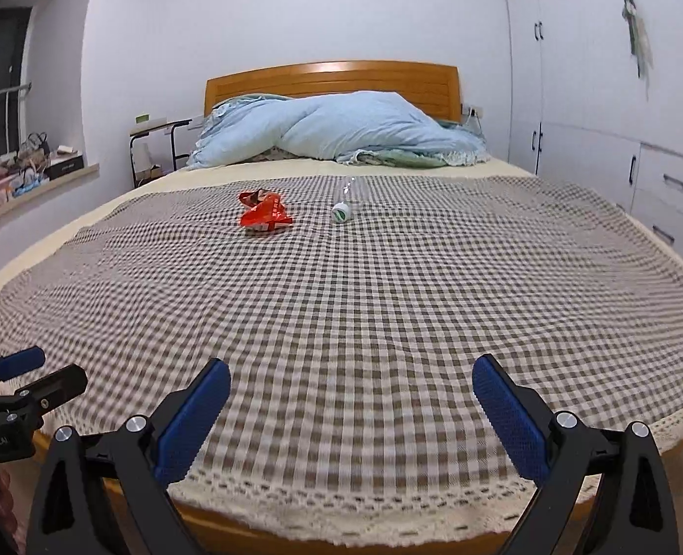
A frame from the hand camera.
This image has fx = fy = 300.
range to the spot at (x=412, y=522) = 0.124 metres
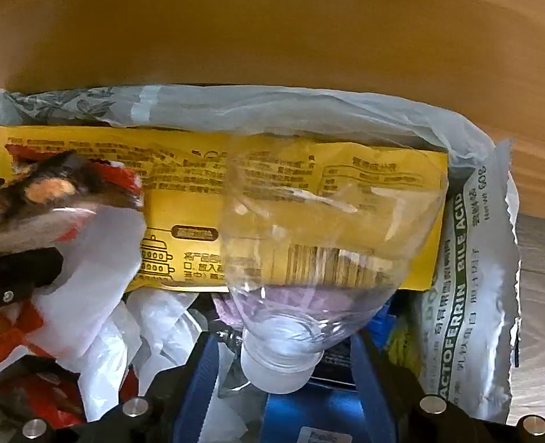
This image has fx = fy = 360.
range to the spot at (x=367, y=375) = 0.092 metres
